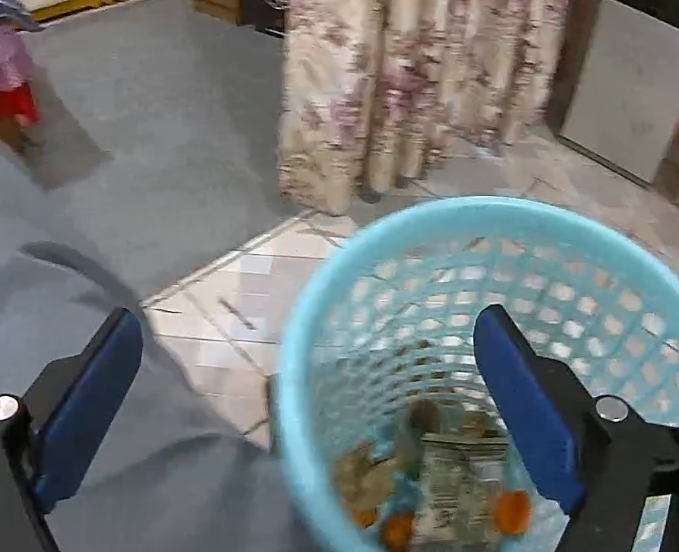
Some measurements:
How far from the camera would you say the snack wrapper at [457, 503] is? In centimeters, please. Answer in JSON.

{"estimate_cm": 34.1}

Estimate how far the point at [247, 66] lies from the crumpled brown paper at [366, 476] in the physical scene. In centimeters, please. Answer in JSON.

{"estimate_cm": 151.0}

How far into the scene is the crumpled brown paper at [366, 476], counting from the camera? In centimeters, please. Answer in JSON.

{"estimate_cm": 36.5}

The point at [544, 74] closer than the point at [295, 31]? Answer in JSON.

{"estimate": false}

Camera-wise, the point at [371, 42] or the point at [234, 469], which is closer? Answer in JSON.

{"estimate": "point at [234, 469]"}

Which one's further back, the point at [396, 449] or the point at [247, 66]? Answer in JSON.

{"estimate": "point at [247, 66]"}

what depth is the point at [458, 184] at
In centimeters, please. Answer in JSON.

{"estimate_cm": 114.7}

